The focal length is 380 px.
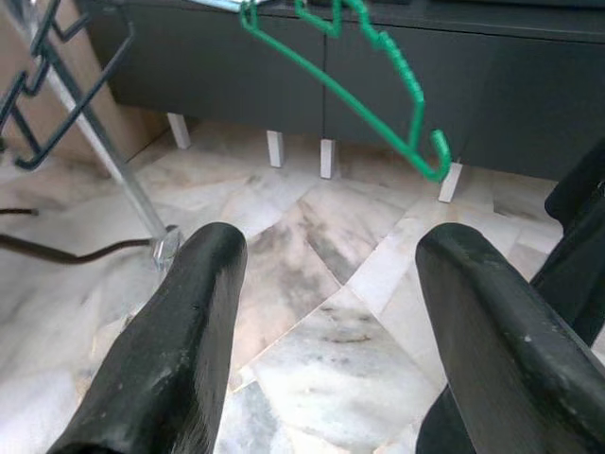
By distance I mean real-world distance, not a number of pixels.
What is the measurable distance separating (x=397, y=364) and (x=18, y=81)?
0.773 meters

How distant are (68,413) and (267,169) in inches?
33.62

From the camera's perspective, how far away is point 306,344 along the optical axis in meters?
0.819

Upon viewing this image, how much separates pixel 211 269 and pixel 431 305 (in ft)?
0.191

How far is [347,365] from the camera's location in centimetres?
78.4

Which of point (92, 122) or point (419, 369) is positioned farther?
point (419, 369)

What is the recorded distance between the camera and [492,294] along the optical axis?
0.069 m

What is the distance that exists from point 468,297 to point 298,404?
0.732m

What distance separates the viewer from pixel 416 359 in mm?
792

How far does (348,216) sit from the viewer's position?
1.106 m

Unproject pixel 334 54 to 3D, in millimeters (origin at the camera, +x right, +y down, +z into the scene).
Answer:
(73, -402, 865)

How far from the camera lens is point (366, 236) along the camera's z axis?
3.427 feet

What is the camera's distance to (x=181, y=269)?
0.077m

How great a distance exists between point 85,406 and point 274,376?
762 millimetres

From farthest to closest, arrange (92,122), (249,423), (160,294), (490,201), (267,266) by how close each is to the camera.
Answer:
(490,201), (267,266), (249,423), (92,122), (160,294)

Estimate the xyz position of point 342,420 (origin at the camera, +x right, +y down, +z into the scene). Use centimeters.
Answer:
(7.6, 35.9, 70.7)

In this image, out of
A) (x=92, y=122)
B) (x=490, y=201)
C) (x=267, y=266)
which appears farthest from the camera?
(x=490, y=201)

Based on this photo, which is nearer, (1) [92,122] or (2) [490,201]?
(1) [92,122]

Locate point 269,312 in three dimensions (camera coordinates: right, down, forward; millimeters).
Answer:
(-75, 193, 877)

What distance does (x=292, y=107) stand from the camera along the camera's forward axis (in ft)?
3.292

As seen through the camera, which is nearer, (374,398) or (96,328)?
(374,398)

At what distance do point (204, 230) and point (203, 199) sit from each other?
112.2 centimetres

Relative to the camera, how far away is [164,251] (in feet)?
2.259
